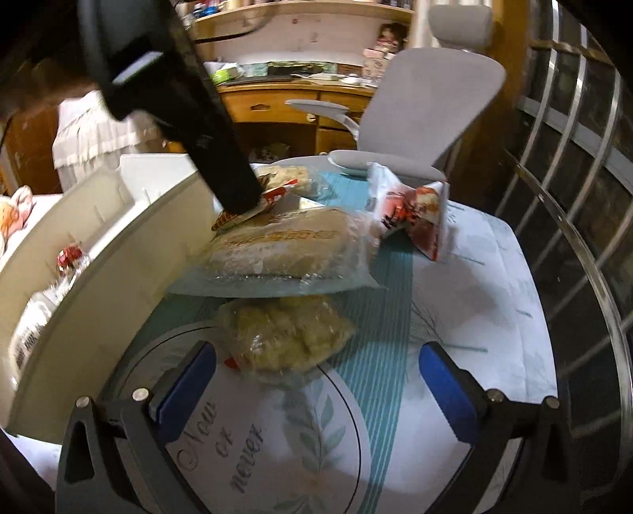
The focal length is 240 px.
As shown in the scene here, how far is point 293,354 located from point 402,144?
65.9 centimetres

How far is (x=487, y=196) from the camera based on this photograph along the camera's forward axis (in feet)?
2.04

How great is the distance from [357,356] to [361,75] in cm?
146.9

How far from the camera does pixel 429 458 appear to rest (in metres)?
0.14

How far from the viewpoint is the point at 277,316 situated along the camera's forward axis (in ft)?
0.53

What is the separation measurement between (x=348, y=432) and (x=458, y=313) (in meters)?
0.17

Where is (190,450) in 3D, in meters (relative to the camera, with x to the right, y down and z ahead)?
(-0.089, 0.124, 0.117)

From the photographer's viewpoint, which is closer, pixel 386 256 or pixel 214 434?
pixel 214 434

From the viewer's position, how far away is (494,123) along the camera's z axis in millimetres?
469

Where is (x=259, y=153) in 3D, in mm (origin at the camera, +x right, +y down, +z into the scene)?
(-367, -748, 1368)

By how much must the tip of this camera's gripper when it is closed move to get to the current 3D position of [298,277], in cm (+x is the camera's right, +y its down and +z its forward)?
(-1.4, -3.3, 3.3)

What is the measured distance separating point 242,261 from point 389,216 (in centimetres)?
15.2

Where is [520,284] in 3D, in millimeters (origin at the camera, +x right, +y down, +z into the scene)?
(288, 17, 257)

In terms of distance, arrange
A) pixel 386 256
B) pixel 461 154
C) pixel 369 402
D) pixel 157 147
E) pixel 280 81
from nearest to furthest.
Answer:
pixel 369 402 → pixel 386 256 → pixel 461 154 → pixel 280 81 → pixel 157 147

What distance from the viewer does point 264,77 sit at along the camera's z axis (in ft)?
2.95

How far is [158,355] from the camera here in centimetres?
15.9

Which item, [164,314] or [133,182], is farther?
[133,182]

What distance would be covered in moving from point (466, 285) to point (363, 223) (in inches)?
6.20

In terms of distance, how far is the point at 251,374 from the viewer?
6.34 inches

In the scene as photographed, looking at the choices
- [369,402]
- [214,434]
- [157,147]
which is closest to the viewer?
[214,434]

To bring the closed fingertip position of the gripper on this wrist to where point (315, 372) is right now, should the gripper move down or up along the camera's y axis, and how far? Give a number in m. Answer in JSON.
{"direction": "down", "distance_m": 0.037}

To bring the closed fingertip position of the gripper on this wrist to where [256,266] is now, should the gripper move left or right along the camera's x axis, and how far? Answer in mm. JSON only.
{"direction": "left", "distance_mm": 43}

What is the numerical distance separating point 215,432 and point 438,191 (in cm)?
30.7

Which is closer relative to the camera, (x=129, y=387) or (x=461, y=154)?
(x=129, y=387)

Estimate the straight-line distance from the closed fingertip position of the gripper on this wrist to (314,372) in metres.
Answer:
0.05

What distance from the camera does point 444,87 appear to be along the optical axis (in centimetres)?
42.6

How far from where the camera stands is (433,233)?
246mm
